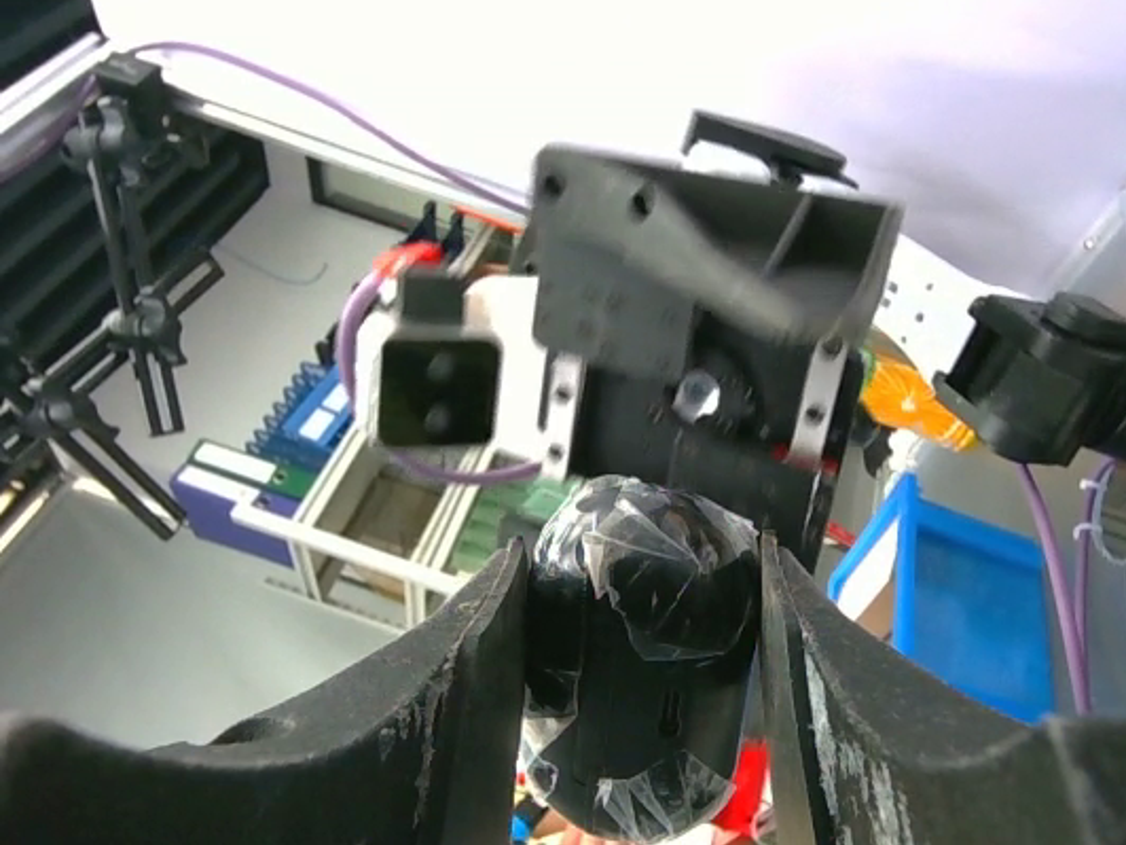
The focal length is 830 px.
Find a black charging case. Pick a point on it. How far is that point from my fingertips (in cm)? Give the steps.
Where the fingertips would meet: pixel (648, 561), depth ≈ 14.9 cm
Black charging case: pixel (636, 659), depth ≈ 13.0 cm
Forward = object depth − fingertip depth = 13.0 − 14.9 = -1.9 cm
Right of the fingertips ≈ -0.1 cm
Down from the fingertips ≈ 1.3 cm
Straight-line distance = √(forward² + right² + down²) = √((-1.9)² + (-0.1)² + 1.3²) = 2.3 cm
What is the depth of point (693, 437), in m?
0.25
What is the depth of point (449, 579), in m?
2.23
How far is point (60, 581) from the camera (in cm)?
242.9
